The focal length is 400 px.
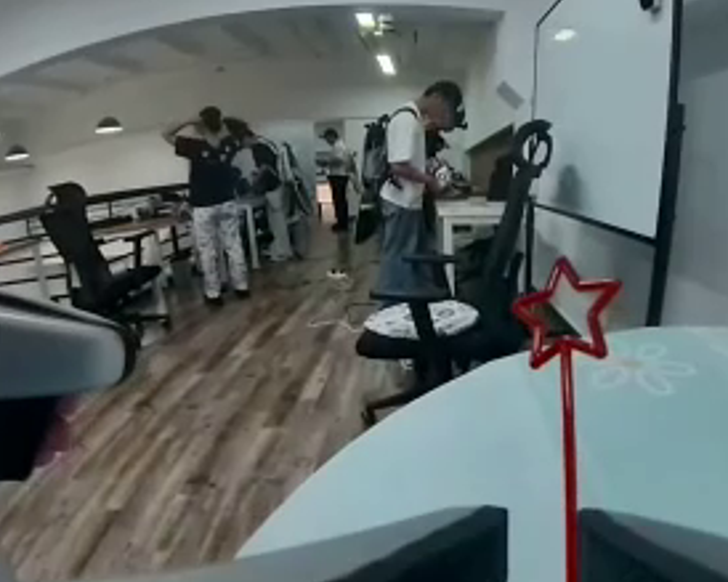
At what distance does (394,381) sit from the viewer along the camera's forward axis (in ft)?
6.825

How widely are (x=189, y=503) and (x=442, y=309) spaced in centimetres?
115.8

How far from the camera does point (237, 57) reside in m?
5.071

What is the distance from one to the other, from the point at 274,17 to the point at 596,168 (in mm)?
2816

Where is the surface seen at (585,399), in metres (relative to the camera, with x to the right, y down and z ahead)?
(0.224, 0.117, 0.367)

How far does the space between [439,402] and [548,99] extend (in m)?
1.628

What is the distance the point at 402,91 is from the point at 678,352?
5216 mm

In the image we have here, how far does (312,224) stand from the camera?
5741mm

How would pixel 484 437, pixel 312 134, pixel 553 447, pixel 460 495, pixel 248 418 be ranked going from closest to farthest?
1. pixel 460 495
2. pixel 553 447
3. pixel 484 437
4. pixel 248 418
5. pixel 312 134

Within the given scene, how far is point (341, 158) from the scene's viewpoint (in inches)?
203.58

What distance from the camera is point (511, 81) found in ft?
8.296

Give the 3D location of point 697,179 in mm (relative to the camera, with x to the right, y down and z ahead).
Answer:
(978, -377, 923)

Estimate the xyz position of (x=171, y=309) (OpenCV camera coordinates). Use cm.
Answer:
(-168.2, 14.4, 371.4)

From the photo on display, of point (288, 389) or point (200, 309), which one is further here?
point (200, 309)

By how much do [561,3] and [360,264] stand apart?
3590 mm

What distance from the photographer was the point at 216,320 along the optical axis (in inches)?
130.21

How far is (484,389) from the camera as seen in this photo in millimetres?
430

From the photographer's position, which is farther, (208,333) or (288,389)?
(208,333)

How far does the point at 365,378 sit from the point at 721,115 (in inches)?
76.29

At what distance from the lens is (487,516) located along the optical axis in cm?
9.3

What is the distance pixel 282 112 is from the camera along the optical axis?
5213 mm

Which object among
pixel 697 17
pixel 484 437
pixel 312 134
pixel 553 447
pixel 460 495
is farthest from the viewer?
pixel 312 134

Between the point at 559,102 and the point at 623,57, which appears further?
the point at 559,102
